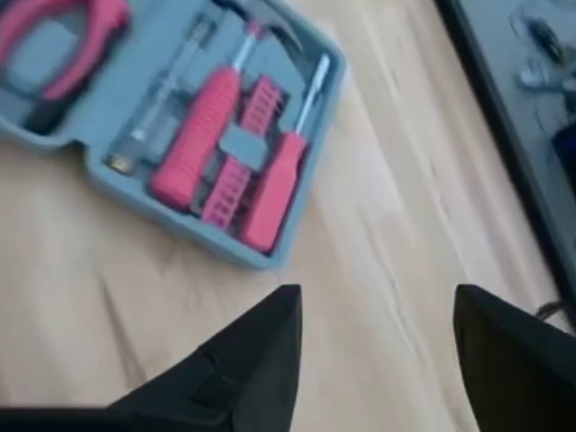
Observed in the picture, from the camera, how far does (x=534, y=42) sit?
268.8 cm

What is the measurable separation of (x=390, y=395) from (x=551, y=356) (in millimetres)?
294

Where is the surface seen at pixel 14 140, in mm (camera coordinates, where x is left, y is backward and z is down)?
(133, -257, -37)

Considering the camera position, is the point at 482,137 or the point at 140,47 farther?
the point at 482,137

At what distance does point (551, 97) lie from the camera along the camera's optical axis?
2.612m

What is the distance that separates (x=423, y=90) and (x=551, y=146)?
229.5 centimetres

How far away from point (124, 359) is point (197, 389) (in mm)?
214

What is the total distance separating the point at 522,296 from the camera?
1.535 feet

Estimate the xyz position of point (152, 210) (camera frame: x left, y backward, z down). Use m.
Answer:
(0.073, -0.282, -0.003)

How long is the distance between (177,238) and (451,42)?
0.416m

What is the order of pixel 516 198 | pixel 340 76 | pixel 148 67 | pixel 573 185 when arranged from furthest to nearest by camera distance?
pixel 573 185, pixel 516 198, pixel 340 76, pixel 148 67

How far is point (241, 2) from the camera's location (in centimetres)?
35.6

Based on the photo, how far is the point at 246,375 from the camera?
66mm

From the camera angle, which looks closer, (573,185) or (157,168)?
(157,168)

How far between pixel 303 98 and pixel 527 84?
8.256ft

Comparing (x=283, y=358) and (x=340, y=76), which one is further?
(x=340, y=76)

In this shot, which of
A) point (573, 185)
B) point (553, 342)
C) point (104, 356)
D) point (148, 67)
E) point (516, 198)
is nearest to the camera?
point (553, 342)

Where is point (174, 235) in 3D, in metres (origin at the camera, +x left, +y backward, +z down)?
(0.064, -0.296, 0.011)

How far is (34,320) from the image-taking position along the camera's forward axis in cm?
24.4

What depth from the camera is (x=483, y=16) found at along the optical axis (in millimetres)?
2440

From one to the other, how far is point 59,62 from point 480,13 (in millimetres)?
2578

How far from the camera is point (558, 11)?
9.450 feet

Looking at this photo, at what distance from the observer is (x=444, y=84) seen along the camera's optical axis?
51.8 cm
